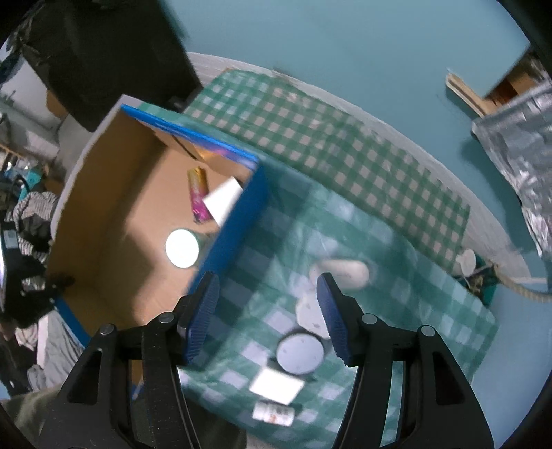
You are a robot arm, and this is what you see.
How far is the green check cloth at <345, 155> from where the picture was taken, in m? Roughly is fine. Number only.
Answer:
0.61
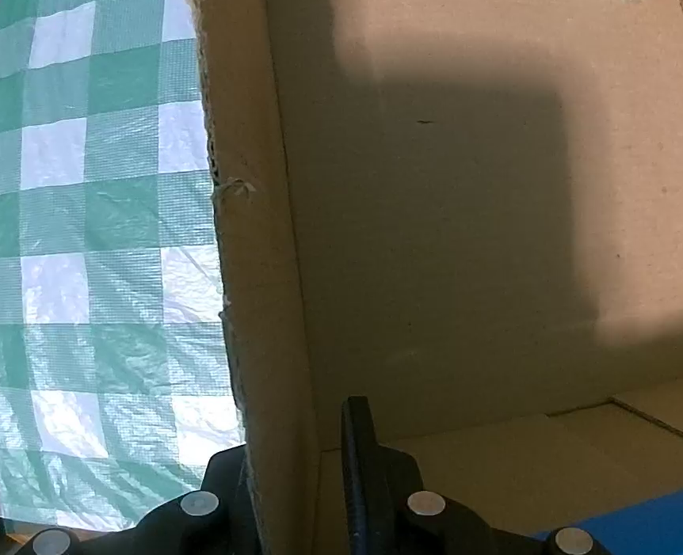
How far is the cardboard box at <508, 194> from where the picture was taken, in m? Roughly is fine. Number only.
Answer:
0.18
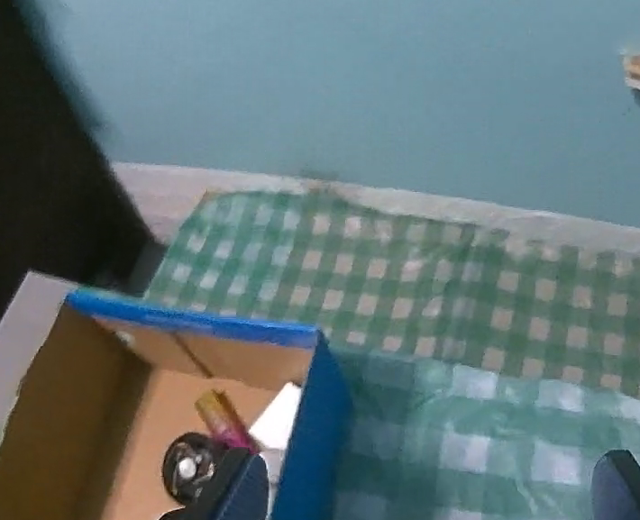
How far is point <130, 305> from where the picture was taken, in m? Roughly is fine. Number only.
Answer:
0.40
